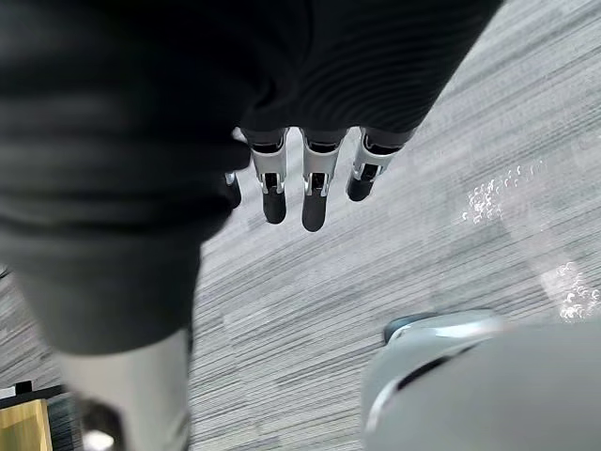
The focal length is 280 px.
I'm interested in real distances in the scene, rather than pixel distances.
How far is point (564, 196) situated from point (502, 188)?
8.5 cm

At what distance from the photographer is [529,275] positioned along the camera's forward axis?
1.470ft

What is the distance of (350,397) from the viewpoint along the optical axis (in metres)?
0.54

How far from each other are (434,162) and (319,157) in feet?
1.55

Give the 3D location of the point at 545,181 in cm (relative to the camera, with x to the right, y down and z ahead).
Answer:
(40.5, -9.0, 45.2)

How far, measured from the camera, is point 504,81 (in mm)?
488

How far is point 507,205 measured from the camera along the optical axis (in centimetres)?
46.9

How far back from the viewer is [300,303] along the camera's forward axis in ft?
1.98

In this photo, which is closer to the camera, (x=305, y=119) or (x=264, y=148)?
(x=305, y=119)

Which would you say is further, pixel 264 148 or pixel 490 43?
pixel 490 43

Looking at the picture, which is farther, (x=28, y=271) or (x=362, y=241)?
(x=362, y=241)

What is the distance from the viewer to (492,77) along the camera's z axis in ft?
1.63

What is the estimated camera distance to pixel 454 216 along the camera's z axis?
19.57 inches

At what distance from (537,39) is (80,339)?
2.361 feet

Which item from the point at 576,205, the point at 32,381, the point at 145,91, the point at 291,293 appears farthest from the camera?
the point at 32,381

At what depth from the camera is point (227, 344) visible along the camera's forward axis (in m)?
0.67

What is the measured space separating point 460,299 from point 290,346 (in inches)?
13.36

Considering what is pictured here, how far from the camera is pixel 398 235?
20.88 inches

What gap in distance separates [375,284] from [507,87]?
0.41m

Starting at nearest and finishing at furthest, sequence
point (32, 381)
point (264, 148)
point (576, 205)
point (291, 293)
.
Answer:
point (264, 148) → point (576, 205) → point (291, 293) → point (32, 381)

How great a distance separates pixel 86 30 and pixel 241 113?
0.078 feet

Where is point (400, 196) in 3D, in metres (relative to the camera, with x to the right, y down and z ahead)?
(0.204, -0.077, 0.537)

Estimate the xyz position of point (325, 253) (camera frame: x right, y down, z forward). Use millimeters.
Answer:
(67, 33, 590)
